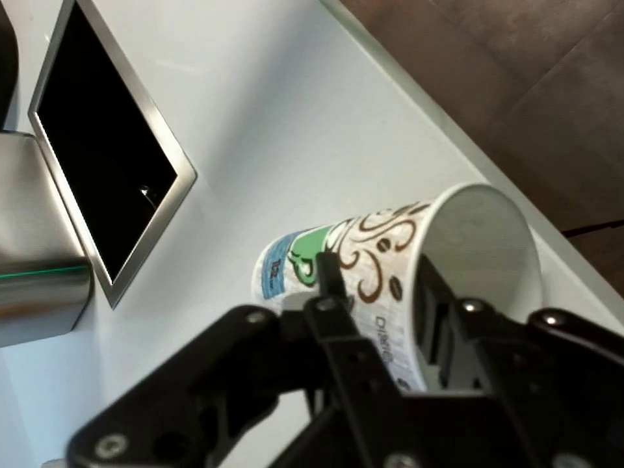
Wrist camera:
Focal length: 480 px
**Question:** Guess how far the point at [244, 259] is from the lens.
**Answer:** 33.4 cm.

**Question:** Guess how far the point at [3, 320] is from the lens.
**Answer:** 42.5 cm.

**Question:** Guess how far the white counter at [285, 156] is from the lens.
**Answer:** 30.4 cm.

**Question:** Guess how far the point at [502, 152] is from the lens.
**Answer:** 104.5 cm.

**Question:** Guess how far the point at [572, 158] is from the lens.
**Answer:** 96.3 cm.

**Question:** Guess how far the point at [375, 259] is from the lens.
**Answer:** 16.9 cm.

